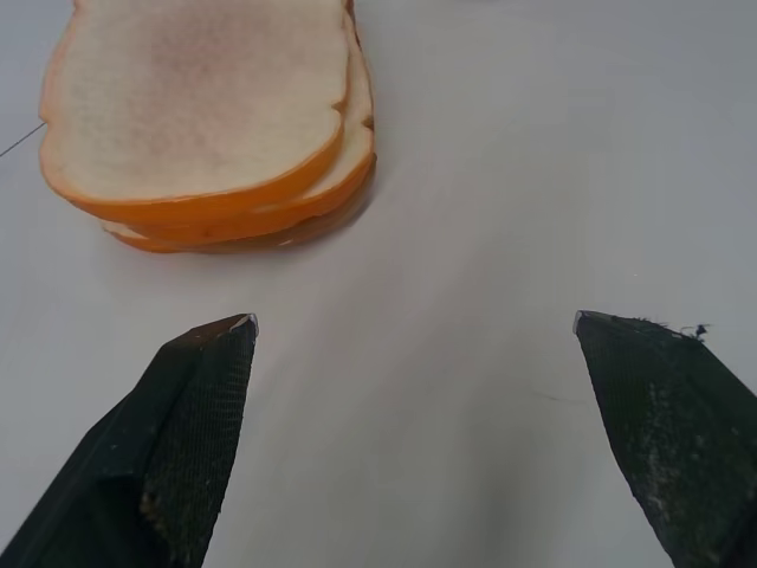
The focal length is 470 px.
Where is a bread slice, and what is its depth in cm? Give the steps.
Position in the image: (191, 111)
Edges: (40, 112), (338, 112)
Size in pixels = 338 − 40 = 298 px
Actual size ≈ 10.7 cm
Distance = focal length × actual size / size in pixels = 470 × 10.7 / 298 = 16.9 cm
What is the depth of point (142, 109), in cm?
16.8
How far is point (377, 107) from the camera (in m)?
0.218
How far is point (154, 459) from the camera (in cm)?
5.9
